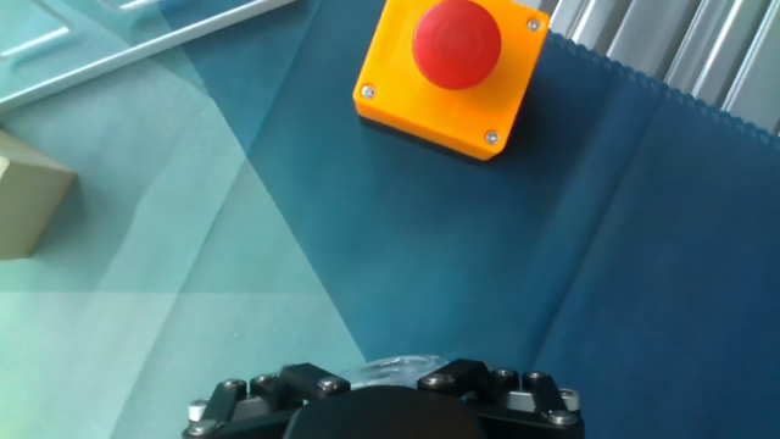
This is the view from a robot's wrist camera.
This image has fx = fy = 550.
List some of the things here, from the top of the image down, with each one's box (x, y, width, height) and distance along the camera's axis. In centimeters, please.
1. blue cloth: [185, 0, 595, 439], 32.8 cm
2. yellow emergency stop button: [353, 0, 195, 160], 24.4 cm
3. corrugated metal panel: [514, 0, 266, 133], 33.2 cm
4. beige box: [0, 130, 76, 130], 29.1 cm

